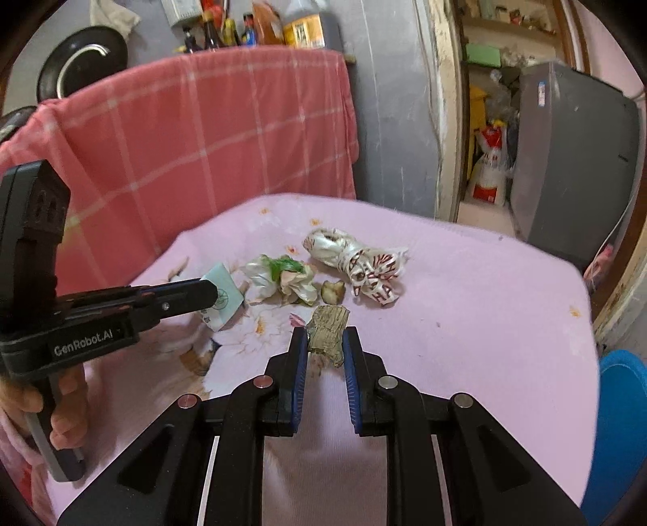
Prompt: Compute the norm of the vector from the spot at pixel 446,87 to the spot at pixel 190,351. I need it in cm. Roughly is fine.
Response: 65 cm

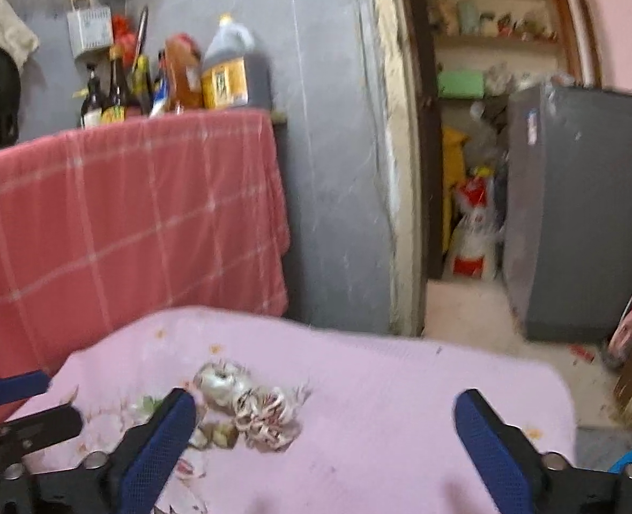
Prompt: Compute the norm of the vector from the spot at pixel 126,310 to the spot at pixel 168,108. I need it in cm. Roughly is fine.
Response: 43 cm

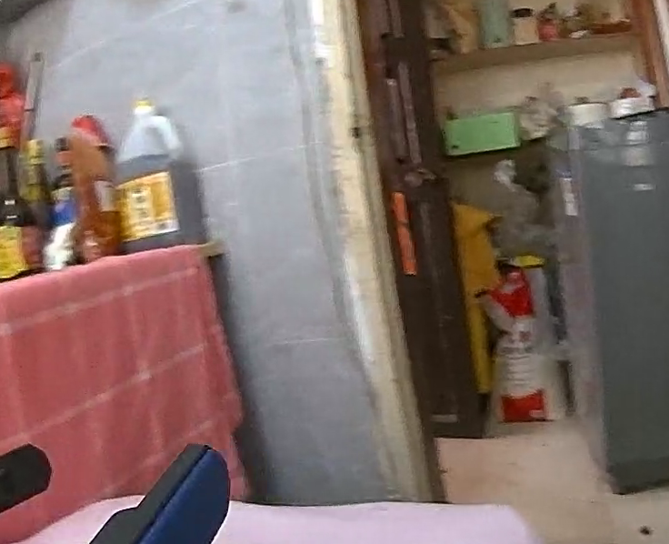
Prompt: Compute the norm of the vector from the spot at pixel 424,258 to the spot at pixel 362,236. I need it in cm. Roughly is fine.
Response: 80 cm

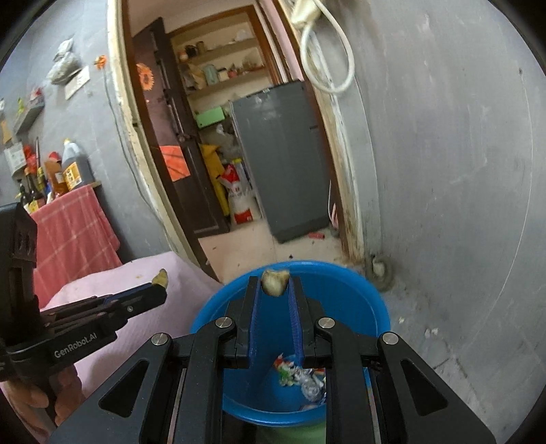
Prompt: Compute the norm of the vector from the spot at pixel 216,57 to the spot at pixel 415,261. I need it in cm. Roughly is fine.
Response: 222 cm

